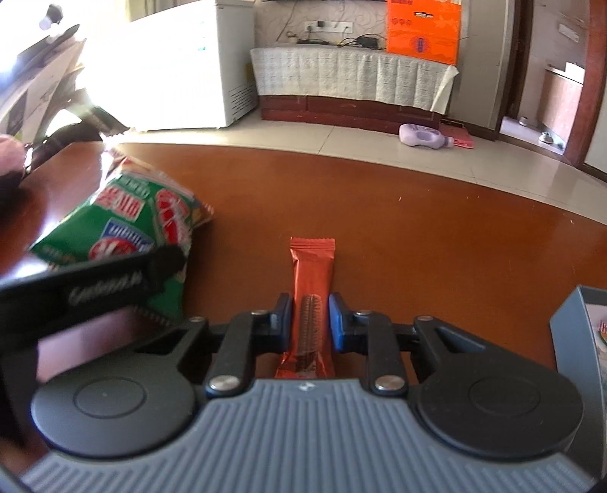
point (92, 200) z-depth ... 0.13 meters
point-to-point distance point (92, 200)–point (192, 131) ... 1.86 meters
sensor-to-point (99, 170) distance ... 0.35 meters
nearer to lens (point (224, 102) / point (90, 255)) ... point (90, 255)
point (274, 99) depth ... 1.71 meters
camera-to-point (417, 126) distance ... 1.51 meters
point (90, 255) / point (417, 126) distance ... 1.72 meters
